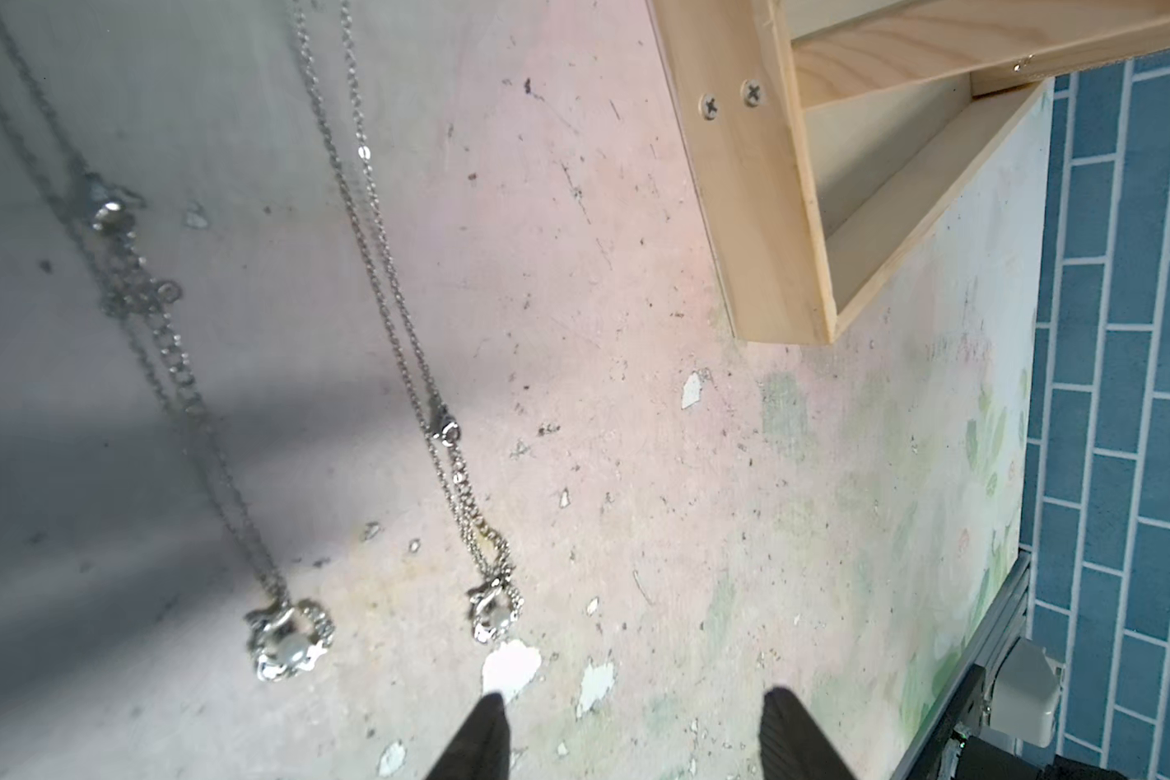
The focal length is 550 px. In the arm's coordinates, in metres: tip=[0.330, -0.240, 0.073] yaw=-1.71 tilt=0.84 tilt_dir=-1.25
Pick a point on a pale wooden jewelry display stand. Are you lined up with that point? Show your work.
Pale wooden jewelry display stand: at (727, 112)
Going straight down, the gripper lands at: (461, 576)
Gap right in the picture ≈ 0.079 m
Gap up in the picture ≈ 0.115 m
Picture right, in the arm's axes = (cos(yaw), sin(yaw)) = (cos(-1.71), sin(-1.71)) = (-0.139, -0.990)
Picture up, in the arm's axes = (-sin(yaw), cos(yaw)) = (0.990, -0.139)
Move = gap right * picture right + gap up * picture up = 0.079 * (-0.139, -0.990) + 0.115 * (0.990, -0.139) = (0.103, -0.094) m
New position = tip + move = (0.330, -0.240) + (0.103, -0.094) = (0.433, -0.334) m
Distance to move = sqrt(0.103^2 + (-0.094)^2) = 0.139 m
Lined up (within 0.02 m)? 0.139 >= 0.02, so no
